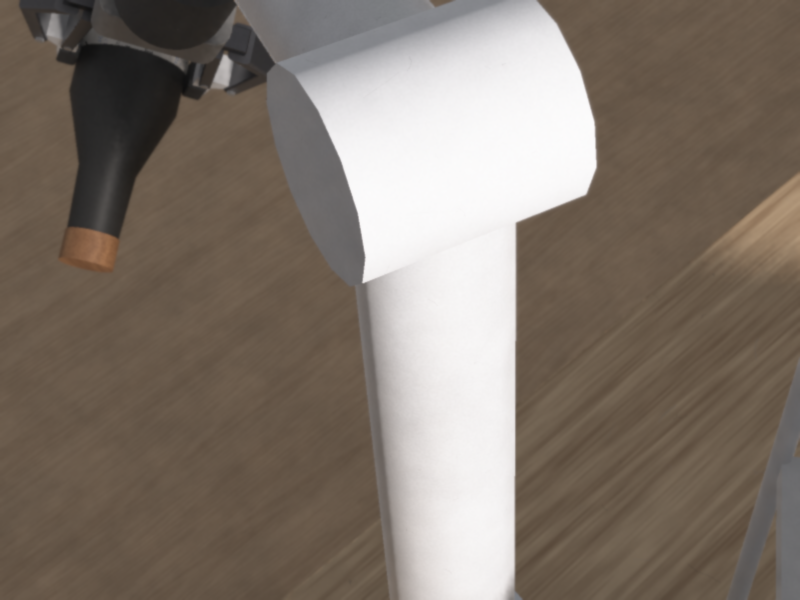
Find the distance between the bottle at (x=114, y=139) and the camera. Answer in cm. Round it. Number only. 81
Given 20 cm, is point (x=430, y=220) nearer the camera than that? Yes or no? no
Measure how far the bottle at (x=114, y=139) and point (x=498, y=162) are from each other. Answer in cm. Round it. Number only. 45
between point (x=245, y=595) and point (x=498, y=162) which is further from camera point (x=245, y=595)
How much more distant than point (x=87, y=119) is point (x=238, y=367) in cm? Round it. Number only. 96
